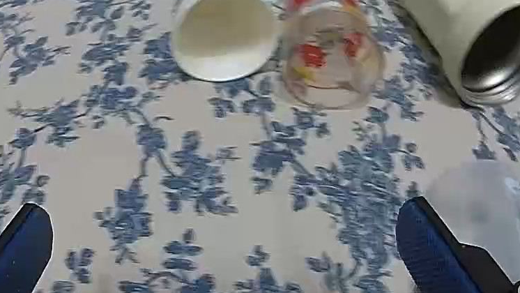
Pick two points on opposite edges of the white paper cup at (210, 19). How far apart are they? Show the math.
Physical span ≈ 7.0 cm
Edge pixels: (173, 15), (278, 27)
Apparent span = √((278 - 173)² + (27 - 15)²) = 106 px
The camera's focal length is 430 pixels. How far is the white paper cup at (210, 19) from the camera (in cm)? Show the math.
Distance from the camera = focal length × physical span / apparent span = 430 × 7.0 / 106 = 28.4 cm
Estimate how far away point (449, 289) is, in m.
0.078
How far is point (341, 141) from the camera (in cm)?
26.3
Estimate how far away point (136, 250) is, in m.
0.207
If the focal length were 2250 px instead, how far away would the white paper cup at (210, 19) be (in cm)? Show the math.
Distance from the camera = focal length × physical span / apparent span = 2250 × 7.0 / 106 = 148.6 cm
